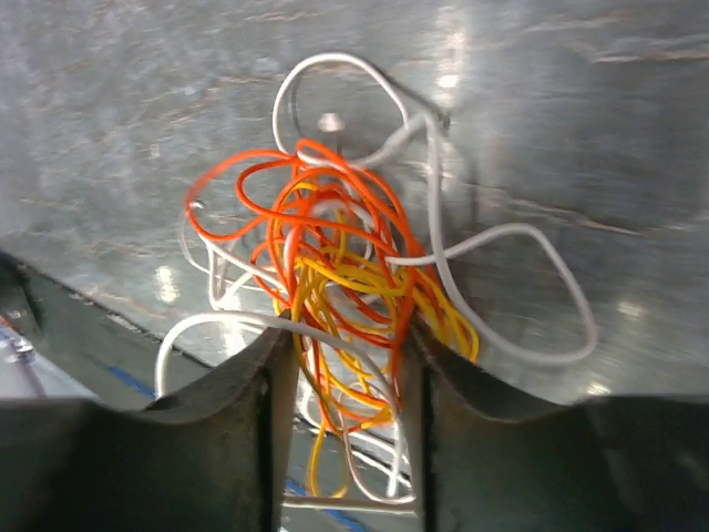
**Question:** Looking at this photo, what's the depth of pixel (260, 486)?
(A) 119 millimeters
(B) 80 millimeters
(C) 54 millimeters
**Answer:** B

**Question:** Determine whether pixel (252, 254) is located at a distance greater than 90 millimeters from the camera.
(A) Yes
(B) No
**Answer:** A

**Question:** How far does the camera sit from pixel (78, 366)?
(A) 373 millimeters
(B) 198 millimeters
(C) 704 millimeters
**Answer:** A

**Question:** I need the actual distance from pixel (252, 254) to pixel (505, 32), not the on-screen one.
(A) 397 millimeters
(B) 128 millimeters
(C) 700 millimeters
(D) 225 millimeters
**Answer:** B

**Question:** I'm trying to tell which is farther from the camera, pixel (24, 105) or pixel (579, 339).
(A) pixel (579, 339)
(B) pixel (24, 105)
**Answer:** B

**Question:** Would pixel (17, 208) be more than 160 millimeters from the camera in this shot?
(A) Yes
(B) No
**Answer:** A

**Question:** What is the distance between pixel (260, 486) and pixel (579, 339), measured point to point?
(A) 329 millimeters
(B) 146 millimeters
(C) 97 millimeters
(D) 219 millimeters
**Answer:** C

